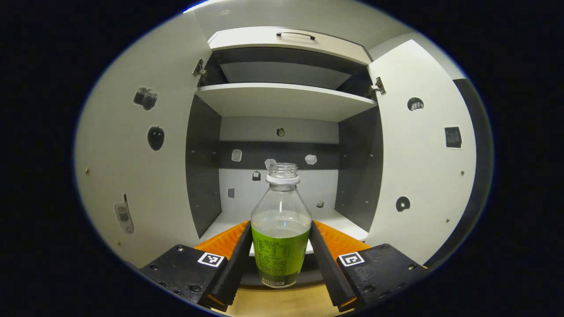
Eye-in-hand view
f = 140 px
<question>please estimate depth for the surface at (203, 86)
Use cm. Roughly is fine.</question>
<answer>27 centimeters</answer>
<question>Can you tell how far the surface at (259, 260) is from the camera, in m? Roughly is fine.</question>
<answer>0.12 meters</answer>
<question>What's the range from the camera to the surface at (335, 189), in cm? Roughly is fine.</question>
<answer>55 centimeters</answer>
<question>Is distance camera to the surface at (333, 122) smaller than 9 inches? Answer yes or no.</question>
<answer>no</answer>
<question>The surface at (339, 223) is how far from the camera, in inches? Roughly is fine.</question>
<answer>17 inches</answer>
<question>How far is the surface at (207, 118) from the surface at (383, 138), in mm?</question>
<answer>499 millimeters</answer>
